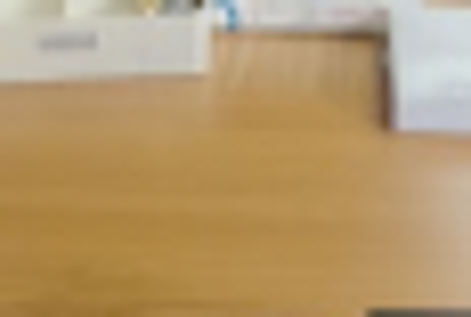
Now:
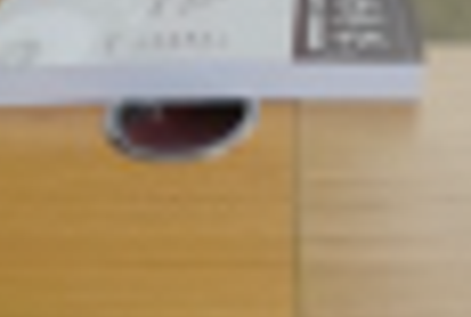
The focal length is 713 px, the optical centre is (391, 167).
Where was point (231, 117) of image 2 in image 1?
out of view
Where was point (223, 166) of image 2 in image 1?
out of view
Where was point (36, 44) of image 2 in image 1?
out of view
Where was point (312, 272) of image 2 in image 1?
out of view
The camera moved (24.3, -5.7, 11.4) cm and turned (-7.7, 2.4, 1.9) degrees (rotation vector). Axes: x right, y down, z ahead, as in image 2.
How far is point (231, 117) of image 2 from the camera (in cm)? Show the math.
In image 1: out of view, so can't triangulate
Depth by eye ~ 37.7 cm
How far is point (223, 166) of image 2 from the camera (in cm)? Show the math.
In image 1: out of view, so can't triangulate
Depth by eye ~ 35.0 cm
